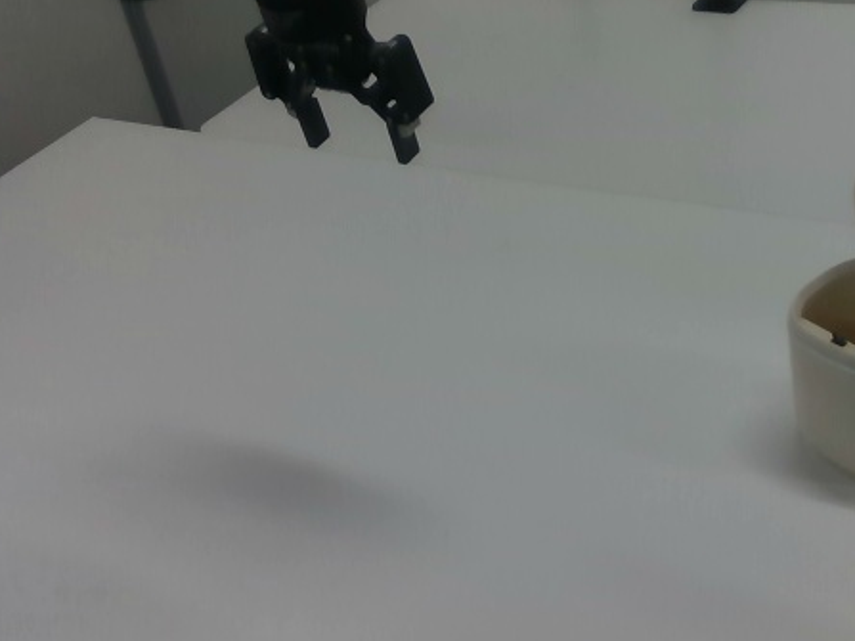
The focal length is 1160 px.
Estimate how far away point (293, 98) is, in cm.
91.1
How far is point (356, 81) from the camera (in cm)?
85.9
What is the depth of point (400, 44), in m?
0.839
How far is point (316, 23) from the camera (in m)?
0.820
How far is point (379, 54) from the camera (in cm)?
83.1
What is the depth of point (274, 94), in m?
0.920
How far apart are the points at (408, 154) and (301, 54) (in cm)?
10.9
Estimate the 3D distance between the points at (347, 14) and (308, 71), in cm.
6.7
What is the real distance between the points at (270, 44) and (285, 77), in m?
0.041
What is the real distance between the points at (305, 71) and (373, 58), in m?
0.061
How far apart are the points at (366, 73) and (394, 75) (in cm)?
4.2
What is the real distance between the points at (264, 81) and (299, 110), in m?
0.034
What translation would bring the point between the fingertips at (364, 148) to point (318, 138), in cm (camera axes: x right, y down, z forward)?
-4.0, -0.9, 1.7
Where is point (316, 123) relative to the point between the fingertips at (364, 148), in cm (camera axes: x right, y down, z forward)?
-4.1, -2.1, 1.2
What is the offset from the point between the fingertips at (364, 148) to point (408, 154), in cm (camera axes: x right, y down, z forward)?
3.9, 0.7, -3.5
